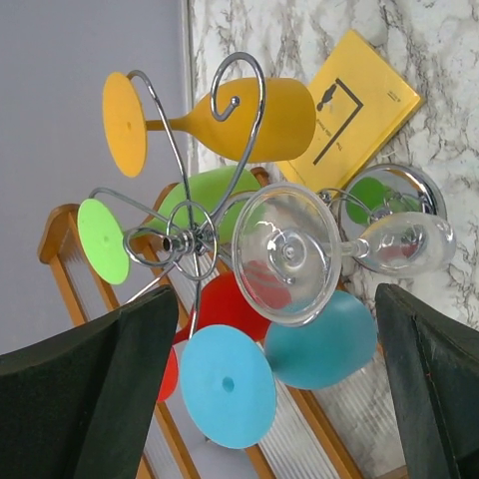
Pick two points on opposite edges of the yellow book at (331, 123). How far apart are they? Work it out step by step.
Real size ~ 21.2 cm
Edges: (284, 174), (387, 65)
Size in pixels = sqrt((387 - 284)**2 + (174 - 65)**2) = 150 px
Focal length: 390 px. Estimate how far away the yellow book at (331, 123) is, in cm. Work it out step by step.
Depth = focal length * real size / size in pixels = 390 * 21.2 / 150 = 55.1 cm
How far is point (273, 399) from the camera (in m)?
0.22
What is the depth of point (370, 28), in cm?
51.5
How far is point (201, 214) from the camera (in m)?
0.28
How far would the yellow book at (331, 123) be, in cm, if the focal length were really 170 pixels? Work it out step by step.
Depth = focal length * real size / size in pixels = 170 * 21.2 / 150 = 24.0 cm
